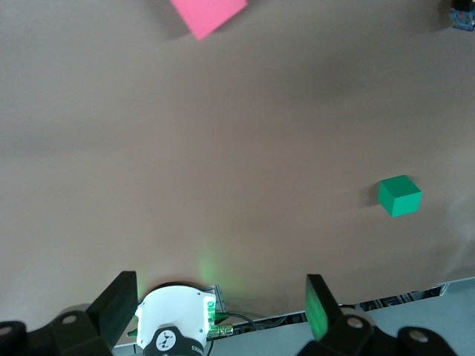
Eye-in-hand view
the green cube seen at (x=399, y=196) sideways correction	Right 28.8 cm
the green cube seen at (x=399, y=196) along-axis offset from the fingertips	33.6 cm
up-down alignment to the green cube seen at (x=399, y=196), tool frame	Up 0.7 cm
